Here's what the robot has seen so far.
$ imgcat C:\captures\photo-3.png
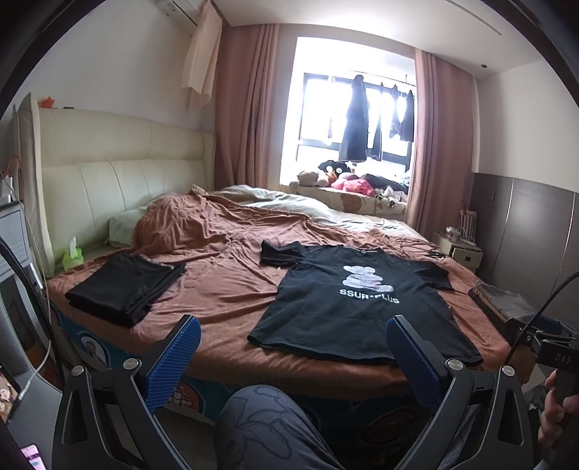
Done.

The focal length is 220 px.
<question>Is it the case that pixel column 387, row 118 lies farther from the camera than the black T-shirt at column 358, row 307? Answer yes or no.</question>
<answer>Yes</answer>
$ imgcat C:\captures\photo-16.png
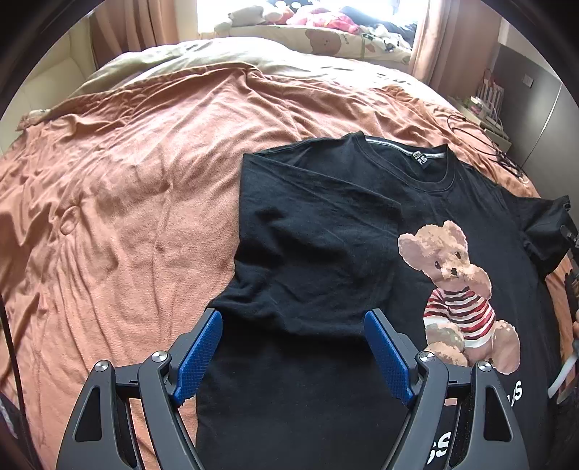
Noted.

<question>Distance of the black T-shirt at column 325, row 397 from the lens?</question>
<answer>Roughly 0.5 ft</answer>
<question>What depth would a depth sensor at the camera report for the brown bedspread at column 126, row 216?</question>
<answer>Roughly 0.8 ft</answer>
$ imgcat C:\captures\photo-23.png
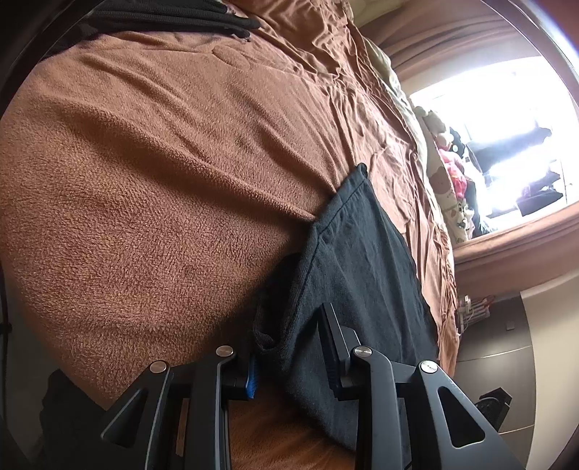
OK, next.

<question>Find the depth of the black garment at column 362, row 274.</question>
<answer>Roughly 0.7 ft</answer>
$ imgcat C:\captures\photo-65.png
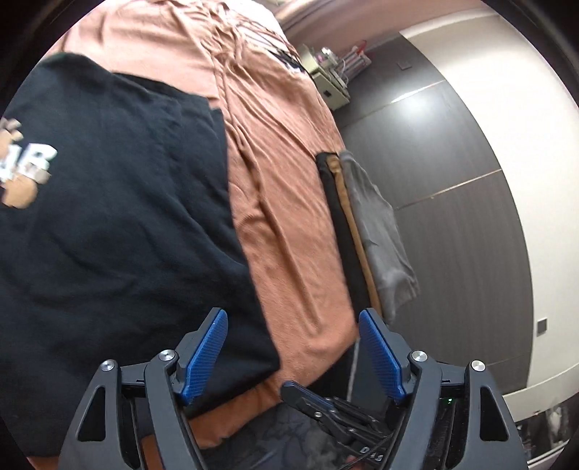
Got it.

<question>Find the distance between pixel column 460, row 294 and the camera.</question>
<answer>Roughly 3.5 ft</answer>
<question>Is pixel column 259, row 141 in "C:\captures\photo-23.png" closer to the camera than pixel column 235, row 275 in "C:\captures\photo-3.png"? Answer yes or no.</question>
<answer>Yes</answer>
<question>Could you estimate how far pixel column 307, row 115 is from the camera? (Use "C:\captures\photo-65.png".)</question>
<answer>Roughly 1.6 ft</answer>
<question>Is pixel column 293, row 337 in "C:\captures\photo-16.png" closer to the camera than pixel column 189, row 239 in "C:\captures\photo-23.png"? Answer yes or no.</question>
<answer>No</answer>
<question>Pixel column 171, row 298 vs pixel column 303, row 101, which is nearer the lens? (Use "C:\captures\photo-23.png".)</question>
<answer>Pixel column 171, row 298</answer>
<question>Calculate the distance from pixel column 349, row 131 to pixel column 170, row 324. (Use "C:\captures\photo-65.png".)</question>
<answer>Roughly 5.2 ft</answer>
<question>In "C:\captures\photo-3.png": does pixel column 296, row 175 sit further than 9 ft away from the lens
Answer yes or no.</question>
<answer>No</answer>
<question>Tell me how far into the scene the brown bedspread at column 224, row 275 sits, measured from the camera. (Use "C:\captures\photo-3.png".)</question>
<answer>Roughly 2.3 ft</answer>
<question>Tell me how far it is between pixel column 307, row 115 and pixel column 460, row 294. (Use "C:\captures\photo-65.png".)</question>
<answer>Roughly 4.3 ft</answer>
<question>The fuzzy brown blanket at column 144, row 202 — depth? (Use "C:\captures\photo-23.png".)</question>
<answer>Roughly 0.3 ft</answer>
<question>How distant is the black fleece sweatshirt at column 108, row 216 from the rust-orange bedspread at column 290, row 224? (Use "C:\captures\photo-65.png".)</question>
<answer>Roughly 0.8 ft</answer>
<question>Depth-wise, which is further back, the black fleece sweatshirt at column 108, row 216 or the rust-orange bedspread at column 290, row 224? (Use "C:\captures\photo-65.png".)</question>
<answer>The rust-orange bedspread</answer>
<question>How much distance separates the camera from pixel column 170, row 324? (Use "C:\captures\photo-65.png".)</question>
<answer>Roughly 0.4 ft</answer>
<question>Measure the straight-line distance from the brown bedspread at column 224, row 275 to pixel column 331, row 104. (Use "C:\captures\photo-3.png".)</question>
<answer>Roughly 7.7 ft</answer>
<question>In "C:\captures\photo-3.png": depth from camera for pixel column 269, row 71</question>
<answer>Roughly 5.1 ft</answer>
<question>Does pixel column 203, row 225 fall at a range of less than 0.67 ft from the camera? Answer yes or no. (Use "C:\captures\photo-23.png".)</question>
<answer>Yes</answer>
